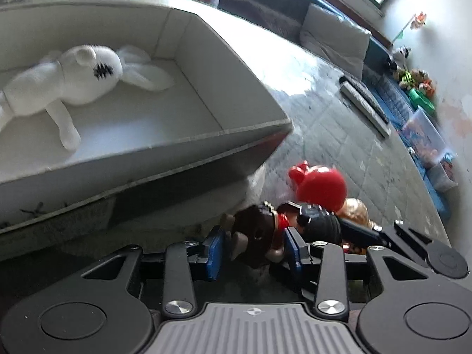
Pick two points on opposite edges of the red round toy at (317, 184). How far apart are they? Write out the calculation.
True span ≈ 5.9 cm
Edges: (289, 176), (347, 194)
Span in pixels = √((347 - 289)² + (194 - 176)²) = 61 px
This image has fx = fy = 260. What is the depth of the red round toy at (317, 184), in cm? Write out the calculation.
Distance from the camera = focal length · true span / span in pixels = 260 · 5.9 / 61 = 25.1 cm
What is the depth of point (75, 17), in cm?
16.8
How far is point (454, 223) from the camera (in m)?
1.520
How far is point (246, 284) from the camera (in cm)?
18.3
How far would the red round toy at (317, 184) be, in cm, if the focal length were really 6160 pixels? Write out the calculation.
Distance from the camera = focal length · true span / span in pixels = 6160 · 5.9 / 61 = 595.8 cm
